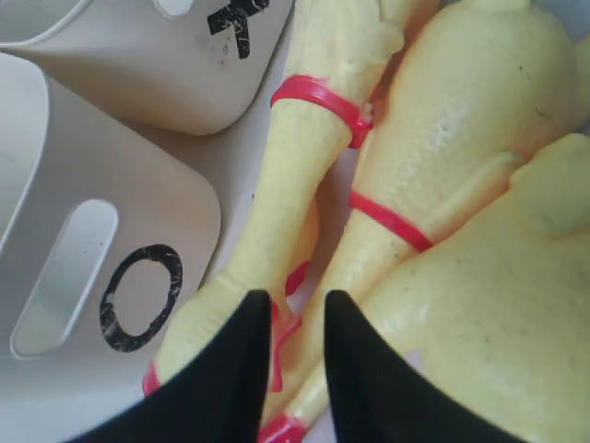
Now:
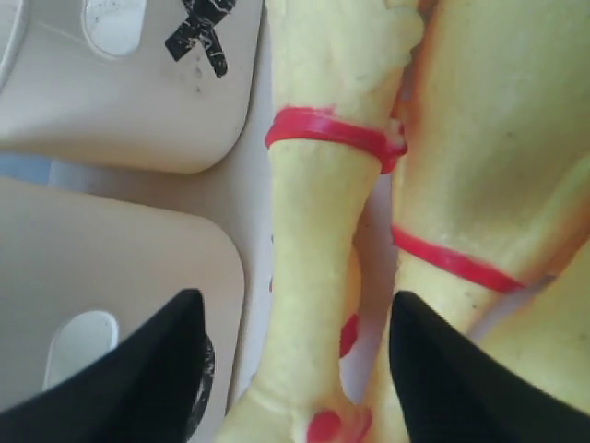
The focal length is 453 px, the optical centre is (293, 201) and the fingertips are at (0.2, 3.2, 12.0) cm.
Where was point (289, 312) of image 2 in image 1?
[259, 223]
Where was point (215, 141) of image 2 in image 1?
[223, 110]
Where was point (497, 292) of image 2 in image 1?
[413, 246]
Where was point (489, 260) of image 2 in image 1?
[413, 221]
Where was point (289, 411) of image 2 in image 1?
[243, 291]
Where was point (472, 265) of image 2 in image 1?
[400, 222]
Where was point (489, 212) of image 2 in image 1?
[420, 185]
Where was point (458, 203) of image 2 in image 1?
[401, 174]
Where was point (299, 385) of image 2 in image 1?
[254, 275]
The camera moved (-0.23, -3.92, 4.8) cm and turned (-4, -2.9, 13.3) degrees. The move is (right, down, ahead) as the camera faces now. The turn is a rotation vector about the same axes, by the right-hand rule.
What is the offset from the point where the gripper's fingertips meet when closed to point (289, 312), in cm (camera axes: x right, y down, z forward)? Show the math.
In image 1: (259, 223)
Lens distortion: small
Without the rotation = (259, 223) rotated by (4, 2.9, -13.3) degrees = (284, 196)
Shift in y = 196 − 312 = -116 px
Pixels from centre = 196 − 201 = -5 px
Depth = (focal length × move down − pixels from centre × move ahead) / shift = (453 × (-3.92) − (-5) × 4.8) / (-116) = (-1775.76 − (-24)) / (-116) = -1751.76 / (-116) = 15.1 cm
Right of the camera = (x − centre x) × depth / focal length = (289 − 293) × 15.1 / 453 = -0.1 cm
Down from the camera = (y − centre y) × depth / focal length = (312 − 201) × 15.1 / 453 = 3.7 cm
Offset = (right, down, depth) − fingertips = (-0.1, 3.7, 15.1) − (0.2, 3.2, 12.0) = (-0.3, 0.5, 3.1) cm
Between the fingers? no
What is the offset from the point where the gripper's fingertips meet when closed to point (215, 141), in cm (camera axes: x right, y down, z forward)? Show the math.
In image 1: (223, 110)
Lens distortion: small
Without the rotation = (223, 110) rotated by (4, 2.9, -13.3) degrees = (222, 94)
Shift in y = 94 − 141 = -47 px
Pixels from centre = 94 − 201 = -107 px
Depth = (focal length × move down − pixels from centre × move ahead) / shift = (453 × (-3.92) − (-107) × 4.8) / (-47) = (-1775.76 − (-513.6)) / (-47) = -1262.16 / (-47) = 26.9 cm
Right of the camera = (x − centre x) × depth / focal length = (215 − 293) × 26.9 / 453 = -4.6 cm
Down from the camera = (y − centre y) × depth / focal length = (141 − 201) × 26.9 / 453 = -3.6 cm
Offset = (right, down, depth) − fingertips = (-4.6, -3.6, 26.9) − (0.2, 3.2, 12.0) = (-4.8, -6.8, 14.9) cm
Between the fingers? no
